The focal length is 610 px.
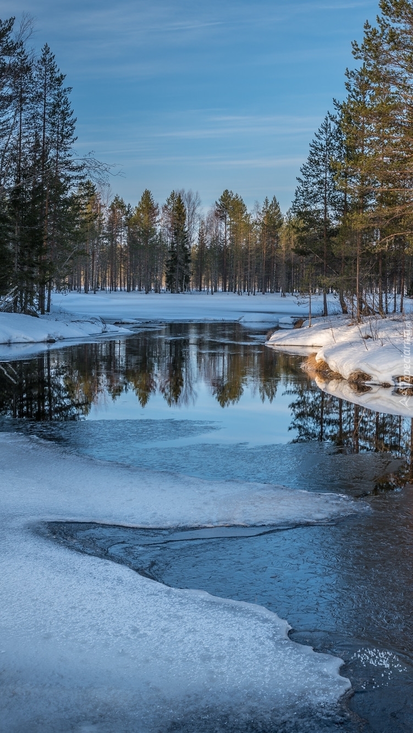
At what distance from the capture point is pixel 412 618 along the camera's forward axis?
4.24 meters

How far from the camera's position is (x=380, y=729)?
315 centimetres

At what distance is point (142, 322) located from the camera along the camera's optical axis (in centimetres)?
4406

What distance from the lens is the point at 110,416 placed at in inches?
447

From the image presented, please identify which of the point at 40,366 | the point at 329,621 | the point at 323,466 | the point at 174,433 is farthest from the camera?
the point at 40,366

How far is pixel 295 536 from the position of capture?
574cm

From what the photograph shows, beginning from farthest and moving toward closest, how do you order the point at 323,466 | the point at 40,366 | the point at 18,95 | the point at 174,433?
the point at 40,366 → the point at 18,95 → the point at 174,433 → the point at 323,466

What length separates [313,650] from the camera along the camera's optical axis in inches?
151

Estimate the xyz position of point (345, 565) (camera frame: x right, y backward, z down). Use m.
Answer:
(1.16, -5.09, 1.66)

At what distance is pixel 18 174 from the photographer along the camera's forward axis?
14.2 m

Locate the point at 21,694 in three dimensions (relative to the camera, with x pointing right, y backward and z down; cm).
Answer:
(-101, -335, 180)

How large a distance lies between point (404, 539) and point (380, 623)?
1.59 meters

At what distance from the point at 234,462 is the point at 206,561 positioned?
3210mm

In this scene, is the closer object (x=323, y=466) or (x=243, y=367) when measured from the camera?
(x=323, y=466)

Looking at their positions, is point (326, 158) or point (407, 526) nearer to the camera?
point (407, 526)

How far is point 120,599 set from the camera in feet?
14.5

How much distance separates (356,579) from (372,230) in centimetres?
3006

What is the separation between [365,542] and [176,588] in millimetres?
1922

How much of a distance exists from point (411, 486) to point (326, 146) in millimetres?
35858

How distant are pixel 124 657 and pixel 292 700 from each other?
3.40ft

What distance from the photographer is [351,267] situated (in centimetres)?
3331

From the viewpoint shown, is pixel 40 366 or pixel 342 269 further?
pixel 342 269

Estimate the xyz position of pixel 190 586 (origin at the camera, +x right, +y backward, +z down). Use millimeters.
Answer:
(-123, -4703, 1695)
